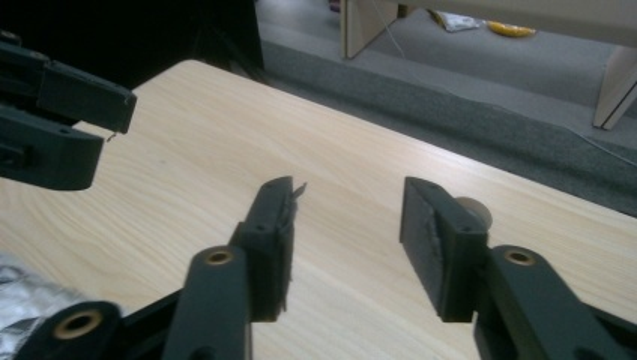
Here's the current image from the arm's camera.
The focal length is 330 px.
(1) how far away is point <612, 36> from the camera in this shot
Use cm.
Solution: 110.0
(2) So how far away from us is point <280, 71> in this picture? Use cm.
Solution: 170.9
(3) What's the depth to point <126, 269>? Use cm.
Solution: 33.3
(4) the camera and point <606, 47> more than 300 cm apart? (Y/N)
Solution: N.
